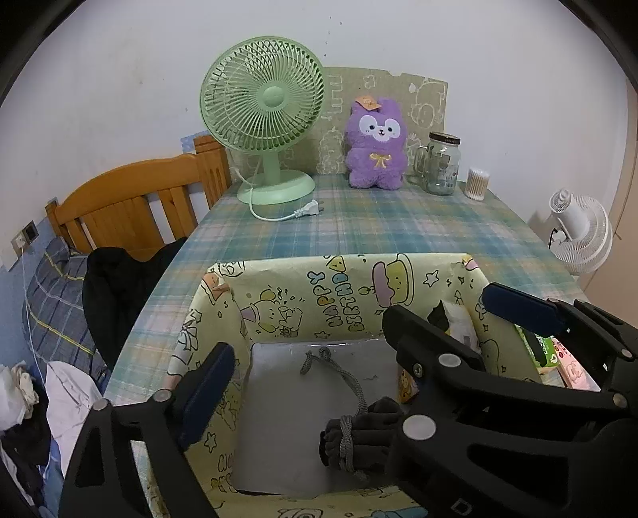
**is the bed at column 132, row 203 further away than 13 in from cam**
yes

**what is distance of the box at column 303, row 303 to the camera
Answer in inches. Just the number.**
7

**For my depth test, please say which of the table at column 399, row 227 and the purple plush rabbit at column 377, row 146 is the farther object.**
purple plush rabbit

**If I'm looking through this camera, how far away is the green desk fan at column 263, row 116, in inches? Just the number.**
12

